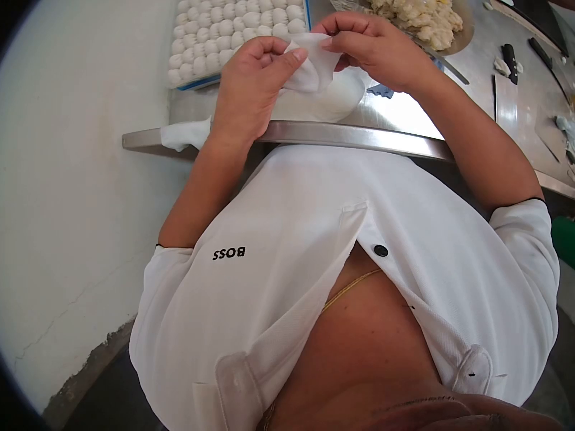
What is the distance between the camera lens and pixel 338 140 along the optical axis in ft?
0.91

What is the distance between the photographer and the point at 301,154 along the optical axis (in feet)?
0.87

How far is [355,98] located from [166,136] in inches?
13.78

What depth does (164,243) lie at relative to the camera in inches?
11.22

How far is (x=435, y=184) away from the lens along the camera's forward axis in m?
0.20

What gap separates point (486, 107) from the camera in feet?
0.97

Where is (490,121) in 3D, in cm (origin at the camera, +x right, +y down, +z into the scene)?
(22.4, -10.5, 15.0)

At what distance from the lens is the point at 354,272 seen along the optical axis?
0.15 m

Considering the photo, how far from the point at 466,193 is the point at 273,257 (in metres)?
0.28

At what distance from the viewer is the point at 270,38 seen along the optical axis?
182 mm

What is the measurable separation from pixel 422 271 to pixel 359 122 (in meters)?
0.34

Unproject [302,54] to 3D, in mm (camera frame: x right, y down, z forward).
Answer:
(12, -166, 184)

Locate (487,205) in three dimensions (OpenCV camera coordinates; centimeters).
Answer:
(25.2, -1.1, 19.4)

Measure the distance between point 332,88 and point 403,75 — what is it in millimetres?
249

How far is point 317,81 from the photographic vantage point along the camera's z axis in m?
0.23

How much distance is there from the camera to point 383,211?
171mm
